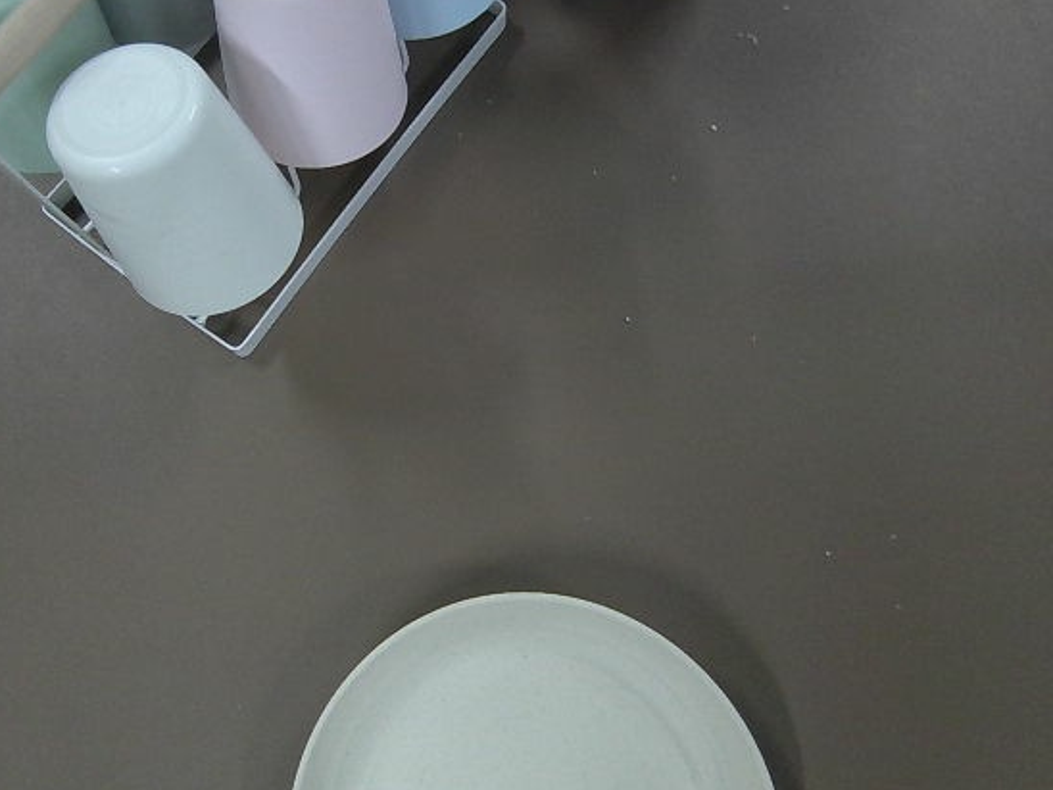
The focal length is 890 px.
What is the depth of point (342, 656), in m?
0.404
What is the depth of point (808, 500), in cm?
40.8
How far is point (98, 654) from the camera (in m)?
0.410
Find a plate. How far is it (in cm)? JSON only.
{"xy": [508, 702], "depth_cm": 39.1}
